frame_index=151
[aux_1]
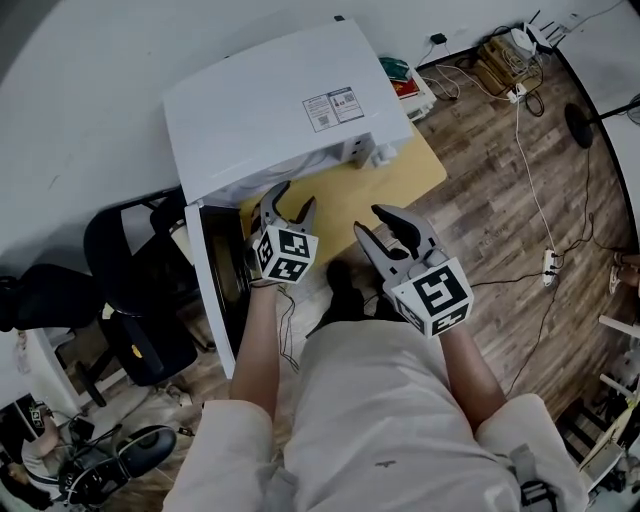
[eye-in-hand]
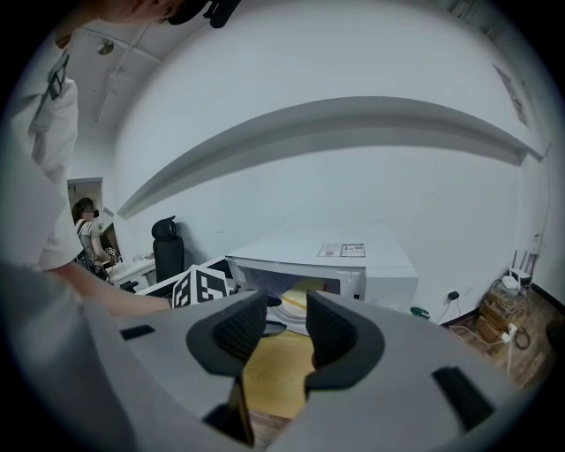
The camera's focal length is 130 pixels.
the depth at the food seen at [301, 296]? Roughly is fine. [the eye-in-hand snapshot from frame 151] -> Roughly 15 inches
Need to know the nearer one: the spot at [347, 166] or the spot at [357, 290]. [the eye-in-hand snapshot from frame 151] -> The spot at [357, 290]
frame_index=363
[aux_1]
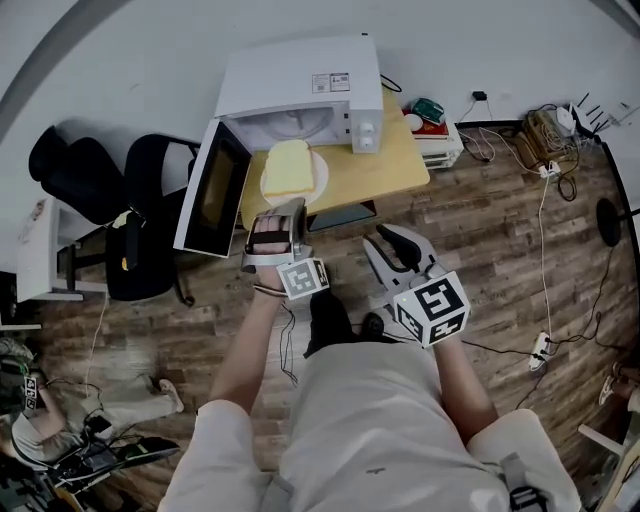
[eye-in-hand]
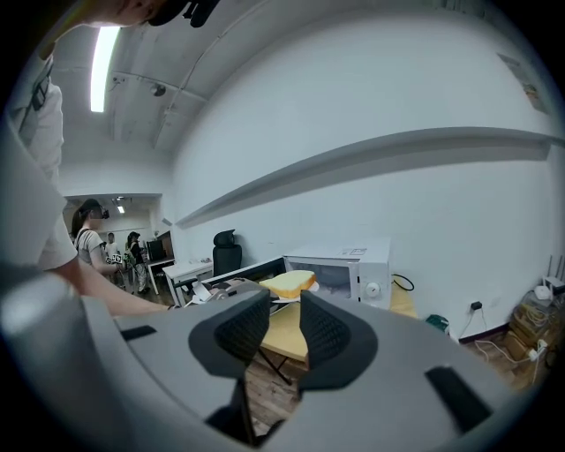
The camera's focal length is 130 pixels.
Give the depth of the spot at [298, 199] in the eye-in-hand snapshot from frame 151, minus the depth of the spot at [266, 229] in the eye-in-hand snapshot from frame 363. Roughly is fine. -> -20 inches
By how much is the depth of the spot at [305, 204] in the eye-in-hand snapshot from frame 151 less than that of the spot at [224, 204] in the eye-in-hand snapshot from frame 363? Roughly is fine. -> 32 inches
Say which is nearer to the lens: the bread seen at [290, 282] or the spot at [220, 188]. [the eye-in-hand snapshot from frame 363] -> The bread seen at [290, 282]
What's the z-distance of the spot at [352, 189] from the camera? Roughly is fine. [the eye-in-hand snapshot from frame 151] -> Roughly 22 inches
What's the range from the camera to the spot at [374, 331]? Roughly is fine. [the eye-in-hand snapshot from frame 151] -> Roughly 2 inches
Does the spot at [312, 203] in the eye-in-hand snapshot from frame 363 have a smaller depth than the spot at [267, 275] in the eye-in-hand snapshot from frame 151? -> No
